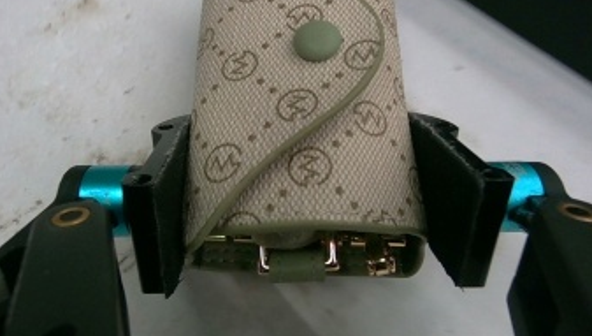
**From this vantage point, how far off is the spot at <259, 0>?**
93 mm or so.

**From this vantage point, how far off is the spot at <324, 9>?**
91 mm or so.

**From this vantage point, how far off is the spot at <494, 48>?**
148 mm or so.

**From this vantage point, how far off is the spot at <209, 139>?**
84 mm or so.

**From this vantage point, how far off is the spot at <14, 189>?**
111 mm or so.

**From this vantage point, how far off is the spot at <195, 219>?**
80 mm or so.

